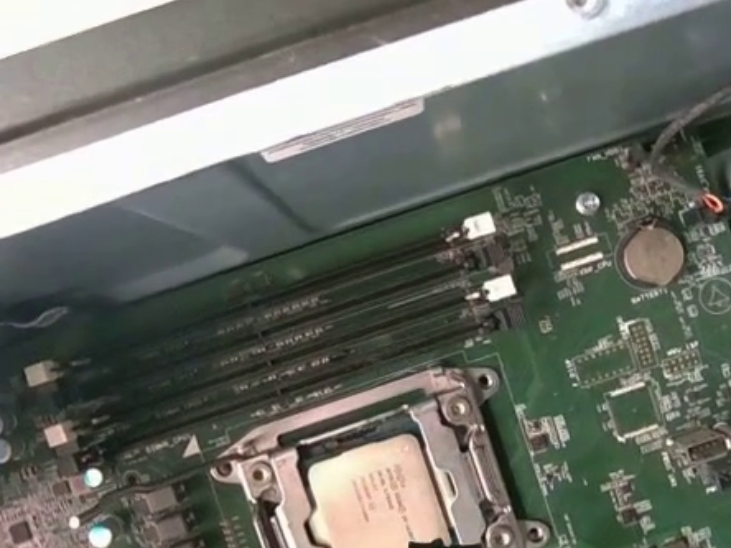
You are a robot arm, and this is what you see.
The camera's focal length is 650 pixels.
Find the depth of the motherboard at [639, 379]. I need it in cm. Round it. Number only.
22

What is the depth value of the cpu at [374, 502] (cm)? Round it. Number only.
22

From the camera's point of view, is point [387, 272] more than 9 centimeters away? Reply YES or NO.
YES.

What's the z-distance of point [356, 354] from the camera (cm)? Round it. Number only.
22

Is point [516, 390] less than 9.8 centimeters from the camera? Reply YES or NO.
NO.

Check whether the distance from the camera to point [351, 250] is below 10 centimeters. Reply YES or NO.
NO.

